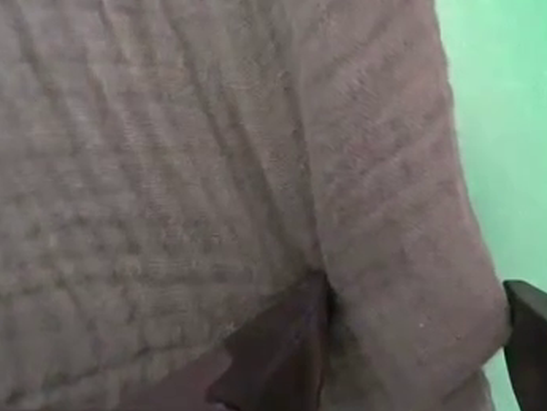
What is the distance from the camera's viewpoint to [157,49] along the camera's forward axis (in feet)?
0.311

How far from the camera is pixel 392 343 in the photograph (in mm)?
95

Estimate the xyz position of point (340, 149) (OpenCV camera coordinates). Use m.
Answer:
(0.012, -0.010, 0.091)

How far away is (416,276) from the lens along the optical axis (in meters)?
0.091

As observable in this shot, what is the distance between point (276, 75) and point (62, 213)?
0.044 meters

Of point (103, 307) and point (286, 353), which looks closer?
point (286, 353)

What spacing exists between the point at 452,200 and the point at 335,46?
34 mm

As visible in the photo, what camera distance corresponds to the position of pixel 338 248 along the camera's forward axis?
0.096 m

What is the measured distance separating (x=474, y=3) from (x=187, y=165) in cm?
6.1

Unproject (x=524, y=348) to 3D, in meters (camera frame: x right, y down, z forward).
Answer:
(0.045, 0.026, 0.086)

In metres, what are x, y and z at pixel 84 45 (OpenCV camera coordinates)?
(-0.030, -0.026, 0.092)

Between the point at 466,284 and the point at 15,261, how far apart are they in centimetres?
7.9

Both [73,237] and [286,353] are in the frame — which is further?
[73,237]

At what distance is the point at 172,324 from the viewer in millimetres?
102

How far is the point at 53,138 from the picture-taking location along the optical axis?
0.094 metres

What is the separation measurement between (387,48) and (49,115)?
0.057 m

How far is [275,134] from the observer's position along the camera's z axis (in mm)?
98

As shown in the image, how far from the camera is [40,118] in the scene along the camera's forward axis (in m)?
0.093

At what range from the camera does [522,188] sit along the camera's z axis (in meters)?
0.102

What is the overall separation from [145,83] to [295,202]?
0.111 ft
